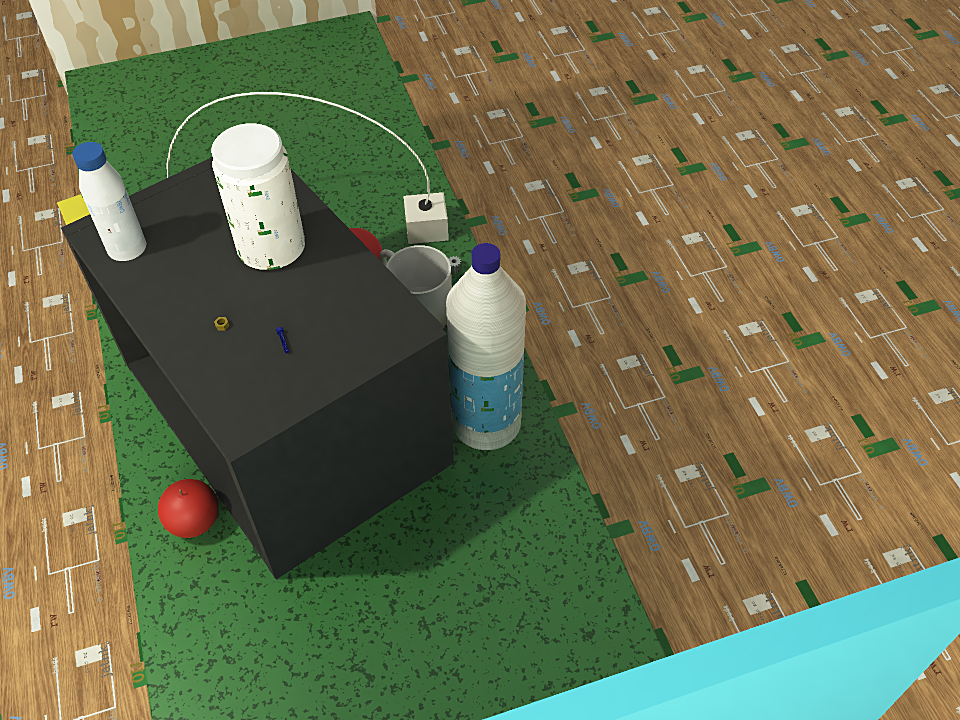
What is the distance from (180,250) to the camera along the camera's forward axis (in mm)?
1128

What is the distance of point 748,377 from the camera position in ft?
7.86

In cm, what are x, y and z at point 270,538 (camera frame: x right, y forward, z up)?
(-22.7, 109.5, -19.4)

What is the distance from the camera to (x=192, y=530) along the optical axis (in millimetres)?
1161

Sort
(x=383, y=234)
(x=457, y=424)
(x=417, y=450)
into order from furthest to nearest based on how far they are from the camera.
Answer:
(x=383, y=234) > (x=457, y=424) > (x=417, y=450)

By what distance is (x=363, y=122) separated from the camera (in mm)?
1652

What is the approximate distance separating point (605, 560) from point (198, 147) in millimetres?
939

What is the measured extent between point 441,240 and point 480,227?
48.61 inches

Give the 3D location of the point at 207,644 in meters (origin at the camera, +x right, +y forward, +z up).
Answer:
(-0.301, 1.116, -0.315)

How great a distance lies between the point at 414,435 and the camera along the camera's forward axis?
1148mm

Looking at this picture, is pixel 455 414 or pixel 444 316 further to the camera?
pixel 444 316

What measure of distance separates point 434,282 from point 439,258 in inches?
2.24

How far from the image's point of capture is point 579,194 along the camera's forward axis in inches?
109.37

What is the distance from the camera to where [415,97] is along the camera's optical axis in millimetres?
3038

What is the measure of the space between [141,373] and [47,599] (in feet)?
3.24

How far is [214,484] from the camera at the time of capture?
122.1cm

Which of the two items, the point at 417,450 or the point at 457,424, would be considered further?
the point at 457,424
